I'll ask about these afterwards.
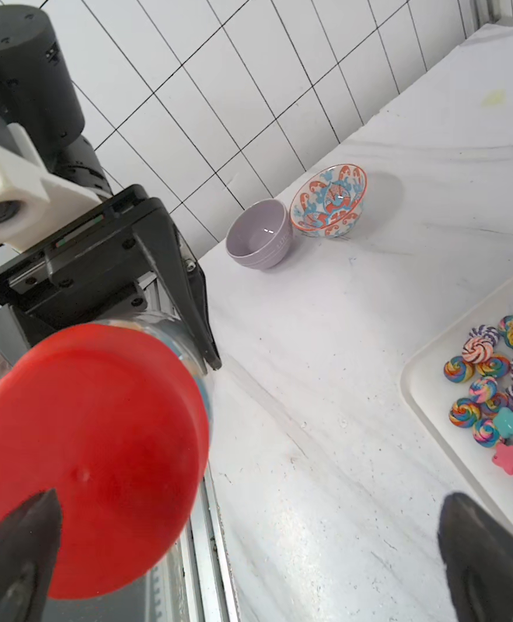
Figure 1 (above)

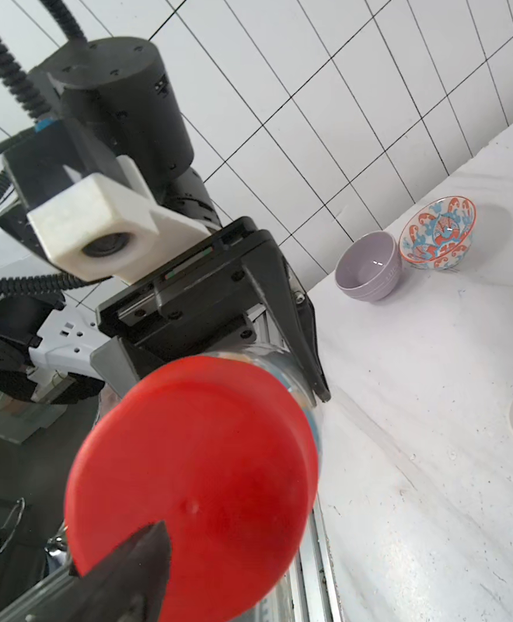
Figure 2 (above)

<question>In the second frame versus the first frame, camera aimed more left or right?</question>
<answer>left</answer>
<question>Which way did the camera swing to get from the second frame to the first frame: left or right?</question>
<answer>right</answer>
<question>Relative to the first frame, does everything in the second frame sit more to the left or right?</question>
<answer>right</answer>
